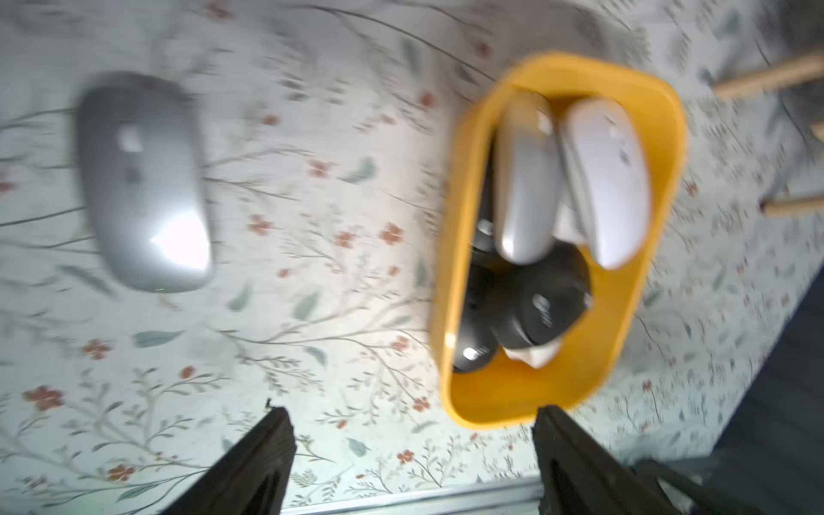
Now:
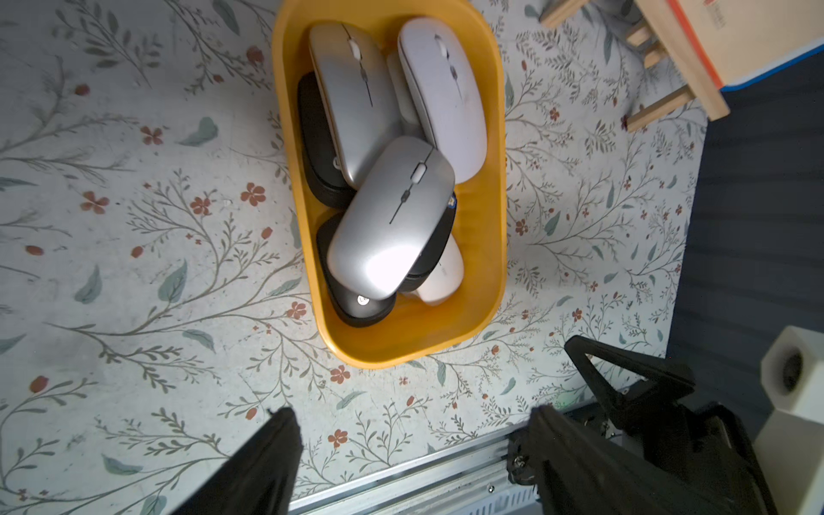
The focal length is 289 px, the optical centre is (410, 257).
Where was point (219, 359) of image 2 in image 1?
[327, 375]
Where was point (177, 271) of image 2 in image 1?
[312, 295]
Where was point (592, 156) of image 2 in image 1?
[716, 235]
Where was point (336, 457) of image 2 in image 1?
[399, 472]
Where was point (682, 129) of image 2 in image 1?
[820, 218]
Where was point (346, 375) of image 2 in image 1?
[427, 406]
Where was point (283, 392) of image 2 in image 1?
[371, 411]
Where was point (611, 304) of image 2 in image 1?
[683, 381]
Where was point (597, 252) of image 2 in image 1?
[686, 330]
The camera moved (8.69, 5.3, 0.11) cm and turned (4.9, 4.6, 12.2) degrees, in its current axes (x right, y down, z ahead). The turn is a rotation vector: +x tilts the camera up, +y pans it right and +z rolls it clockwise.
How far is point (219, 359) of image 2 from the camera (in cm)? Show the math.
Same point in image 1: (327, 375)
Lens distortion: small
Corrected for the turn = (327, 375) rotated by (-4.9, -4.6, -12.2) degrees = (329, 427)
Shift in x = 329 - 219 = 110 px
Pixels from centre = 329 - 410 = -81 px
Depth = (focal length × move right - pixels from centre × move ahead) / shift = (289 × 8.69 - (-81) × 0.11) / 110 = (2511.41 - (-8.91)) / 110 = 2520.32 / 110 = 22.9 cm
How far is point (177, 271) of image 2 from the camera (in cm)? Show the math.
Same point in image 1: (312, 295)
Lens distortion: small
Corrected for the turn = (312, 295) rotated by (-4.9, -4.6, -12.2) degrees = (297, 345)
Shift in x = 297 - 177 = 120 px
Pixels from centre = 297 - 410 = -113 px
Depth = (focal length × move right - pixels from centre × move ahead) / shift = (289 × 8.69 - (-113) × 0.11) / 120 = (2511.41 - (-12.43)) / 120 = 2523.84 / 120 = 21.0 cm
